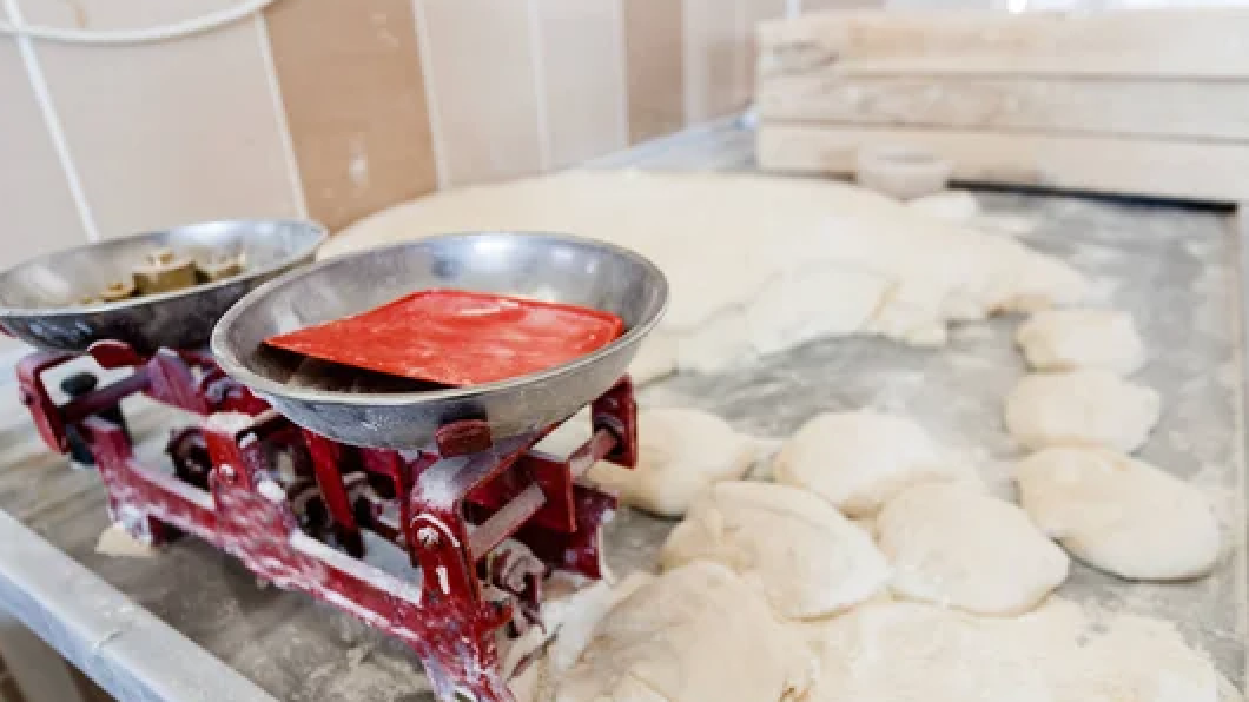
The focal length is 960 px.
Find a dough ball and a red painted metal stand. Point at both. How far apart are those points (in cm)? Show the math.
Dough ball: pixel (677, 674), depth ≈ 52.9 cm
Red painted metal stand: pixel (352, 507), depth ≈ 58.1 cm
Gap across the image ≈ 21.2 cm
Depth gap = 58.1 - 52.9 = 5.2 cm
Straight-line distance = √(gap across the image² + depth gap²) = √(21.2² + 5.2²) = 21.8 cm
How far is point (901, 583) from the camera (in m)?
0.633
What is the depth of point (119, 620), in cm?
55.9
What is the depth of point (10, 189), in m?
0.768
